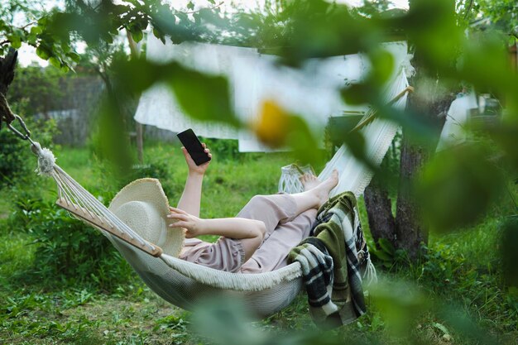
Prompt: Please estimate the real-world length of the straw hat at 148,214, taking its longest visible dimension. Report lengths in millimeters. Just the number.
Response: 457

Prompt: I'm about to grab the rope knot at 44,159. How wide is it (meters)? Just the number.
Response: 0.07

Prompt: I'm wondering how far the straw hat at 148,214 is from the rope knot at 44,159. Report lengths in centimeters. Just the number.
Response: 85

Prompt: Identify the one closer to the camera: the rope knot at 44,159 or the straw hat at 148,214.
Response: rope knot

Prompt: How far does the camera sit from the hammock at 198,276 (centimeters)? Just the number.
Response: 423

